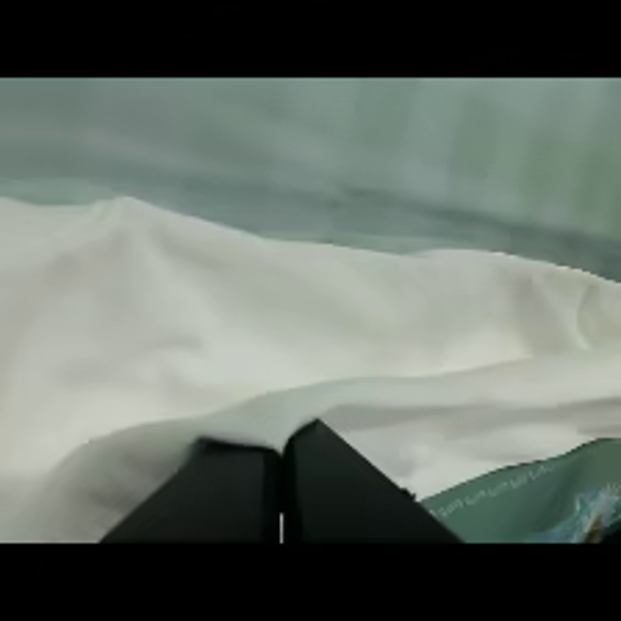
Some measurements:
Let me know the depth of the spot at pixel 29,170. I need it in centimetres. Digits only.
19.7

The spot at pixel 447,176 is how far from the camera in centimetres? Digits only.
34.3

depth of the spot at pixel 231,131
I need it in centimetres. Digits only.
24.3

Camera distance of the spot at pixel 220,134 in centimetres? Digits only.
24.1

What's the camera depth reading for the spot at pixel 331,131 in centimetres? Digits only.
27.8

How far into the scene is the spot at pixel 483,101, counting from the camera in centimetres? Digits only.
34.5

